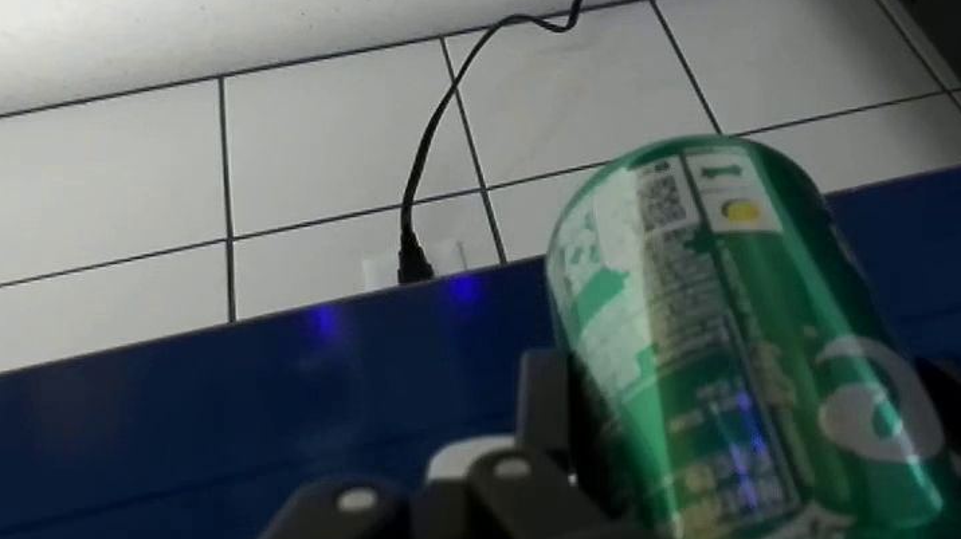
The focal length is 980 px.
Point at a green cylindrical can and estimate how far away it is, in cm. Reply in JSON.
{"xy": [816, 516], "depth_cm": 12.2}
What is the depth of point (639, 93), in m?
0.852
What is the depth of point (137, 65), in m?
0.857
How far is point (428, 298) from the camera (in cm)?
28.4
